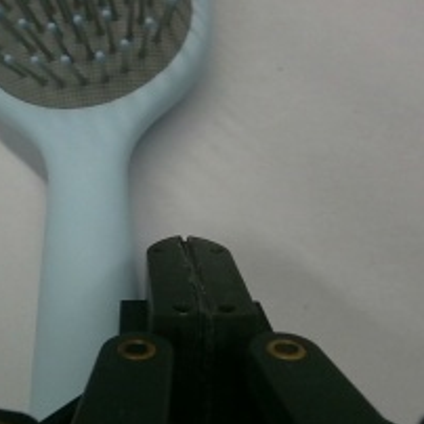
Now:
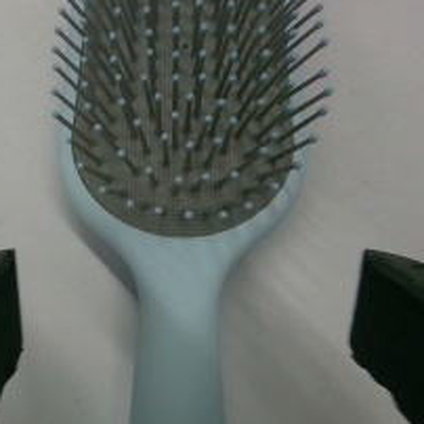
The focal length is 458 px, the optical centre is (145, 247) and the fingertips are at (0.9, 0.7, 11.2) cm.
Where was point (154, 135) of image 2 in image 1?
[45, 13]
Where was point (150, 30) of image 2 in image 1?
out of view
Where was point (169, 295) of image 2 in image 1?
[71, 167]
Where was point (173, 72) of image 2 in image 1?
out of view
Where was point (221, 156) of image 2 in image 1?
[113, 22]
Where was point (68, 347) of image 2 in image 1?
out of view
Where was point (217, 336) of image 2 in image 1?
[125, 199]
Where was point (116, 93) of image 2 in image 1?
out of view
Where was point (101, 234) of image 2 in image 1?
[5, 117]
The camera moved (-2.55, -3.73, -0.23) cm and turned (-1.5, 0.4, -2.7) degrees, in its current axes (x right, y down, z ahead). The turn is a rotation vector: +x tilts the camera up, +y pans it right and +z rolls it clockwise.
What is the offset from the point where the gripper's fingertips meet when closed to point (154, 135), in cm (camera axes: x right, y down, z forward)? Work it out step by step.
Match in image 1: (45, 13)
Lens distortion: small
Without the rotation = (45, 13) rotated by (1.5, -0.4, 2.7) degrees = (52, -7)
Parallax in y = -7 − 135 = -142 px
Pixels from centre = -7 − 247 = -254 px
Depth = (focal length × move down − pixels from centre × move ahead) ÷ parallax = (458 × (-3.73) − (-254) × (-0.23)) ÷ (-142) = (-1708.34 − 58.42) ÷ (-142) = -1766.76 ÷ (-142) = 12.4 cm
Right of the camera = (x − centre x) × depth ÷ focal length = (154 − 145) × 12.4 ÷ 458 = 0.2 cm
Down from the camera = (y − centre y) × depth ÷ focal length = (135 − 247) × 12.4 ÷ 458 = -3.0 cm
Offset = (right, down, depth) − fingertips = (0.2, -3.0, 12.4) − (0.9, 0.7, 11.2) = (-0.7, -3.7, 1.2) cm
Is that point where the fingertips would close? no
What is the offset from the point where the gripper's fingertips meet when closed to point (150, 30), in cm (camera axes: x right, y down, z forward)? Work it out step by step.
Match in image 1: out of view, so can't triangulate
Depth by eye ≈ 13.5 cm
Right of the camera = (x − centre x) × depth ÷ focal length = (150 − 145) × 13.5 ÷ 458 = 0.1 cm
Down from the camera = (y − centre y) × depth ÷ focal length = (30 − 247) × 13.5 ÷ 458 = -6.4 cm
Offset = (right, down, depth) − fingertips = (0.1, -6.4, 13.5) − (0.9, 0.7, 11.2) = (-0.8, -7.1, 2.3) cm
Is that point where the fingertips would close? no
